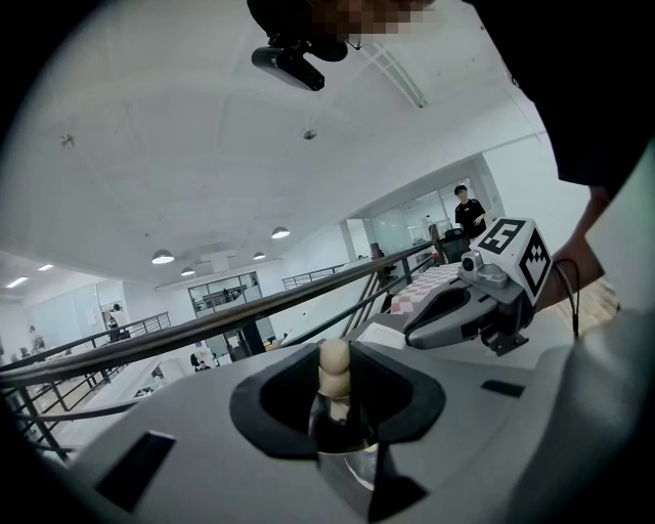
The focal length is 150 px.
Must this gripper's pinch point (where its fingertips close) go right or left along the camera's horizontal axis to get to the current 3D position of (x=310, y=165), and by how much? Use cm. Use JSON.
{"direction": "left", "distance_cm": 48.9}

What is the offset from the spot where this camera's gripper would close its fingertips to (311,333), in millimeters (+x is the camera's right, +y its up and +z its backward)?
(-101, -287, -612)

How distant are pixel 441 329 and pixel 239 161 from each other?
3.70 m

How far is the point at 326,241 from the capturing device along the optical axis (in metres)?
4.70

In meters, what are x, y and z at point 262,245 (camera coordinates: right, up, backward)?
(-2.822, 0.788, -6.089)

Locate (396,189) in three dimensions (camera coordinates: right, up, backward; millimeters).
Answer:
(1374, 1550, -2903)

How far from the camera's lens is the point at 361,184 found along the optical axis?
329.0 centimetres

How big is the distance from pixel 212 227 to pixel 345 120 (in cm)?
469.9

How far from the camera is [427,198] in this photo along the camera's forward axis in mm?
3860

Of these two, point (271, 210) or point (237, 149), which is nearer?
point (237, 149)

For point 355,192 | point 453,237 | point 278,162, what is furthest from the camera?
point 355,192

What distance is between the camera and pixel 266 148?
245.9 cm

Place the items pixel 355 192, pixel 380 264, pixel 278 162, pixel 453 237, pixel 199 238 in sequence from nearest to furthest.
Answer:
pixel 380 264 → pixel 453 237 → pixel 278 162 → pixel 355 192 → pixel 199 238

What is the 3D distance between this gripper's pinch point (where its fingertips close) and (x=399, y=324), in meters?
0.66

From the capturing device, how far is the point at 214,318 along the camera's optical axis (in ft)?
1.50

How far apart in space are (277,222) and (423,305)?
5.82 metres

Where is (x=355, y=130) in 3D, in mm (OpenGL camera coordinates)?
(511, 2736, -2563)

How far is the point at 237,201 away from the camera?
3.59 m

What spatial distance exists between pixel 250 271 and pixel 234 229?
6.056ft

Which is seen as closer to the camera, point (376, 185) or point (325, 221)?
point (376, 185)

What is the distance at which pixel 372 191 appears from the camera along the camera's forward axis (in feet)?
10.54

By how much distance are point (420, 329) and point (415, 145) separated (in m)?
3.46

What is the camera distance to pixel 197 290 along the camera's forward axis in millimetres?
4972

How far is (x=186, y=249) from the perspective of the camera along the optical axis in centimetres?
431.7

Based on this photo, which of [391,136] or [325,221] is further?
[325,221]

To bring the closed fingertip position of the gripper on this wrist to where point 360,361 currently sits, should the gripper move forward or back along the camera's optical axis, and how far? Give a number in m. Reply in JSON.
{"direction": "back", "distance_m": 0.026}

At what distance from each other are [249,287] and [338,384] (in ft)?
22.21
